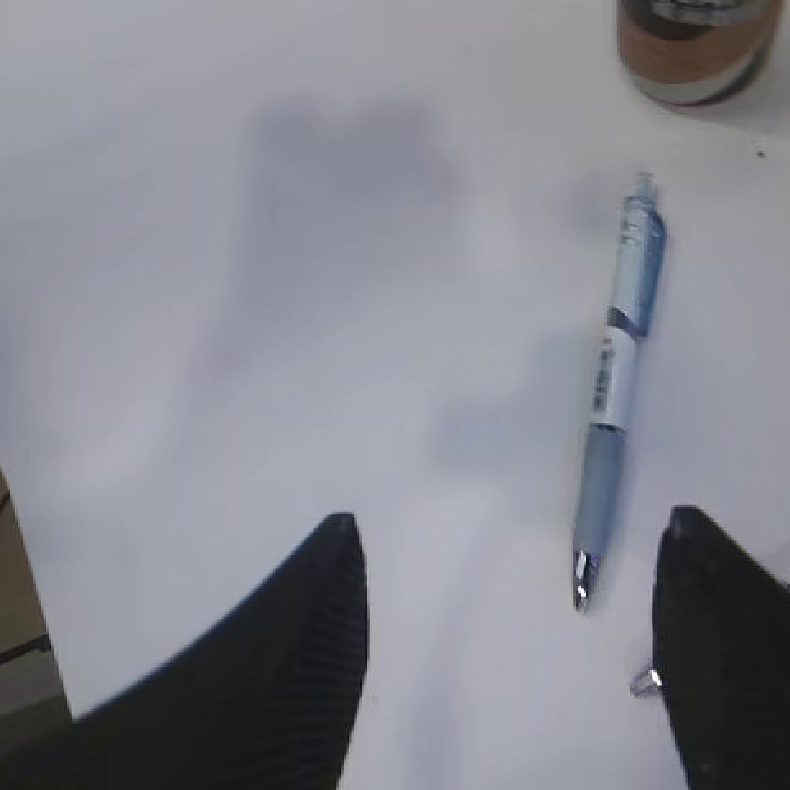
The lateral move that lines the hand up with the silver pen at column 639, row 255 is 2in right.
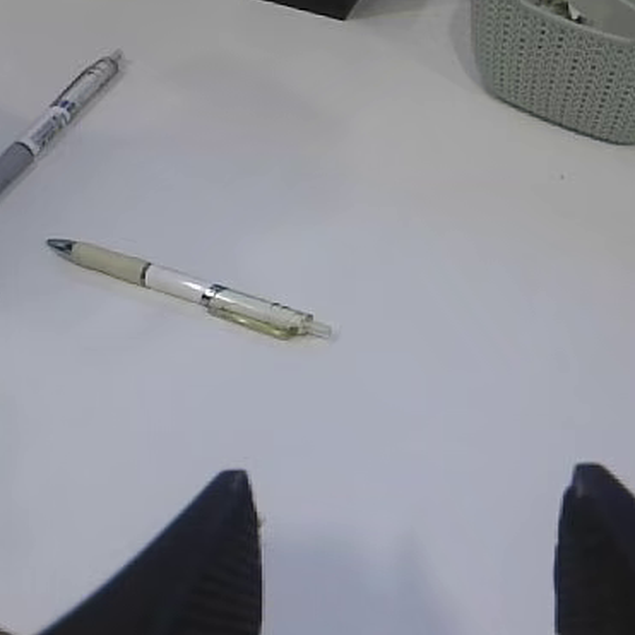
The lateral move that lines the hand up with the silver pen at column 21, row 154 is 8in left.
